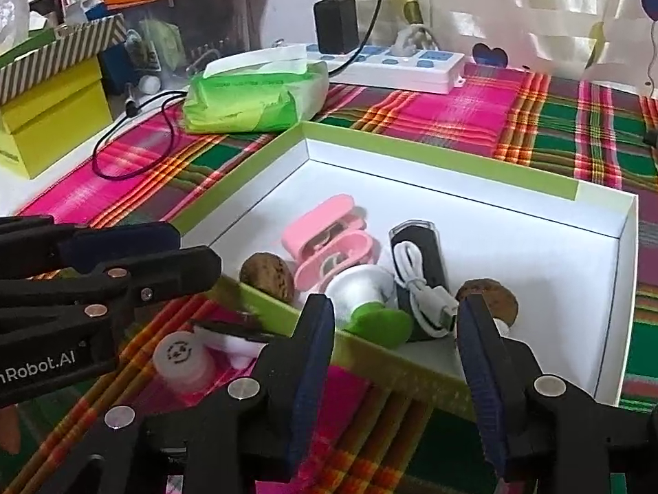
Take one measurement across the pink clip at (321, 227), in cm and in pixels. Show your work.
True size ≈ 4.5 cm
Endpoints: (286, 249), (354, 208)
Size in pixels = √((354 − 286)² + (249 − 208)²) = 79 px
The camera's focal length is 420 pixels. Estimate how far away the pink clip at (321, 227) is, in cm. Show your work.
Depth = focal length × true size / size in pixels = 420 × 4.5 / 79 = 23.9 cm
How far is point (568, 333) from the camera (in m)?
0.191
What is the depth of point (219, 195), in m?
0.253
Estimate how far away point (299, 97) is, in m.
0.357
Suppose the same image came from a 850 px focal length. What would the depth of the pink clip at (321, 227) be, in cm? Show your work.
Depth = focal length × true size / size in pixels = 850 × 4.5 / 79 = 48.4 cm
